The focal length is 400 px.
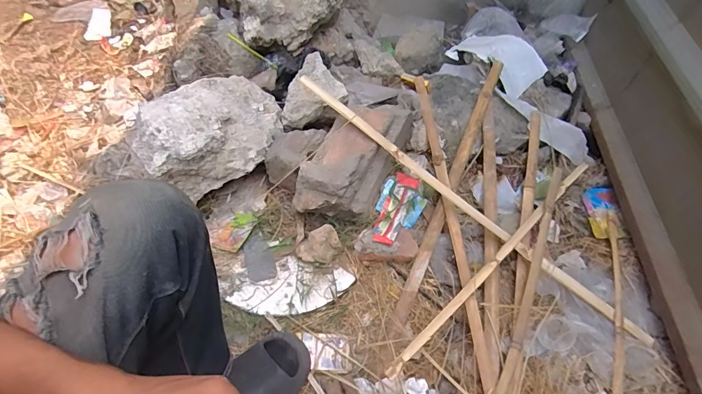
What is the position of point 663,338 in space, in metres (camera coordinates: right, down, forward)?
(0.635, 0.288, 0.814)

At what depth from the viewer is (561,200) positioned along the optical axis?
102.1cm

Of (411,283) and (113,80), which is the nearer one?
(411,283)

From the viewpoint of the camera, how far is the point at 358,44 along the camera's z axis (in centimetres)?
120.4

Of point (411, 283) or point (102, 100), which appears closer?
point (411, 283)

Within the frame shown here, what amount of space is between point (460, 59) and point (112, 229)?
111.5 centimetres

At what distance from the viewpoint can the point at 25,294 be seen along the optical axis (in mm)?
344

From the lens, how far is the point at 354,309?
83.3 cm

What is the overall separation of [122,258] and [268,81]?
0.81 metres

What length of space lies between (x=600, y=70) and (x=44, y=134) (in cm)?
153.6

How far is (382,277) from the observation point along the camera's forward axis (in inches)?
34.21

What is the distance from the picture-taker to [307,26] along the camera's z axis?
42.36 inches

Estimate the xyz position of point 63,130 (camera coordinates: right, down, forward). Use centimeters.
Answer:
(-73.2, -17.1, 101.8)

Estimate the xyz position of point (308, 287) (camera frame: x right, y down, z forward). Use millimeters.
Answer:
(-88, 190, 838)

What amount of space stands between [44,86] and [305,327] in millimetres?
969

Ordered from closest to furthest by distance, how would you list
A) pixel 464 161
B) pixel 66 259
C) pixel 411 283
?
pixel 66 259 < pixel 411 283 < pixel 464 161

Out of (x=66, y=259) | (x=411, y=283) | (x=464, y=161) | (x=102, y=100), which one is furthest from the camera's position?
(x=102, y=100)

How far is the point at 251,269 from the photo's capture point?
0.87m

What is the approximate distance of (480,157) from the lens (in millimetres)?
1015

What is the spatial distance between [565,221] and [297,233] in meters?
0.66

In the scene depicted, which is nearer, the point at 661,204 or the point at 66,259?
the point at 66,259

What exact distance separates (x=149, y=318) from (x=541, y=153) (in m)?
1.00

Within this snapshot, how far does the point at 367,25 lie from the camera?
4.444 ft
